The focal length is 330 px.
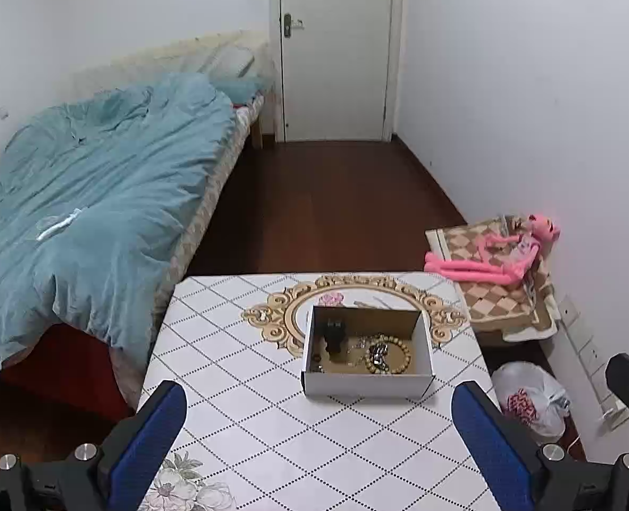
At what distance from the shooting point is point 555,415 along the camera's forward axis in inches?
24.94

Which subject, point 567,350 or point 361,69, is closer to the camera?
point 567,350

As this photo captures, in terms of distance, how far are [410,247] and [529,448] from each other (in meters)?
1.439

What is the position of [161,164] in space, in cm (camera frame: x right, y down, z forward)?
(-41.3, -25.3, 79.0)

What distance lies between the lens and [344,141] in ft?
8.184

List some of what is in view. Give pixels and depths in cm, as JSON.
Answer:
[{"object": "blue-quilted bed", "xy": [66, 224], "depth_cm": 48.6}, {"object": "low table", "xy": [314, 458], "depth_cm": 36.8}, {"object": "open cardboard box", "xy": [367, 385], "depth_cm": 41.0}, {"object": "jewelry", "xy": [380, 352], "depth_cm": 49.2}]

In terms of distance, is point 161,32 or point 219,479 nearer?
point 219,479

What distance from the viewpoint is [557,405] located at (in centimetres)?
64.0

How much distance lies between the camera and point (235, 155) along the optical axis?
1.272m

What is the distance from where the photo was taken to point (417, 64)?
1.808m

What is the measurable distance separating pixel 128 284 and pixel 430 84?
1.903m

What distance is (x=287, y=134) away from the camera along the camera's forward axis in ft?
8.064

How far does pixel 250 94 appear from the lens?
1.754 metres

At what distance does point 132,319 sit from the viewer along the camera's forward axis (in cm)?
46.8

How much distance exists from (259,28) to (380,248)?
1757mm

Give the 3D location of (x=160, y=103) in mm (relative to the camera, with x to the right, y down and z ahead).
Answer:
(-833, -852, 1500)

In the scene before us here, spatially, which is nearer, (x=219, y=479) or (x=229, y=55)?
(x=219, y=479)

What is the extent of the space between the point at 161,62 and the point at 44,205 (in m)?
1.651
